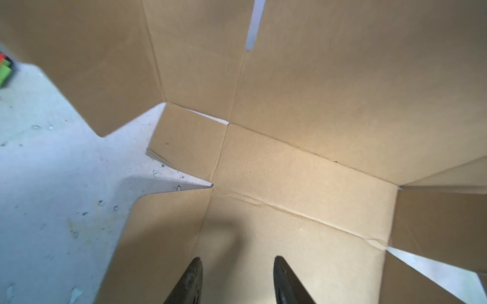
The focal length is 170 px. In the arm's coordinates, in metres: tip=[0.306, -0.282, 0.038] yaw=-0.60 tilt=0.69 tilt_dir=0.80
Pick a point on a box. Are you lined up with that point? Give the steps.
Box: at (352, 106)
Spot straight below the gripper: (229, 251)
Error right in the picture ~ 0.063 m
Error up in the picture ~ 0.080 m
Picture right, in the arm's axes = (cos(yaw), sin(yaw)) = (cos(-0.60), sin(-0.60)) = (0.825, -0.565)
Picture up, in the arm's axes = (-sin(yaw), cos(yaw)) = (0.565, 0.825)
Move = error right * picture right + error up * picture up = 0.063 * (0.825, -0.565) + 0.080 * (0.565, 0.825) = (0.097, 0.030) m
New position = tip + move = (0.306, -0.282) + (0.097, 0.030) = (0.403, -0.252) m
Distance to move = sqrt(0.097**2 + 0.030**2) = 0.102 m
Lined up (within 0.02 m)? 0.102 >= 0.02, so no
